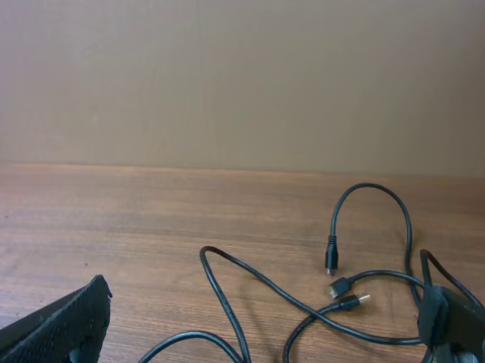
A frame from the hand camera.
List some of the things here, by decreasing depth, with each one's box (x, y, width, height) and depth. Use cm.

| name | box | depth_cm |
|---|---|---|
| black cable | [420, 249, 63, 59] | 39.7 |
| black cable | [138, 331, 106, 32] | 28.6 |

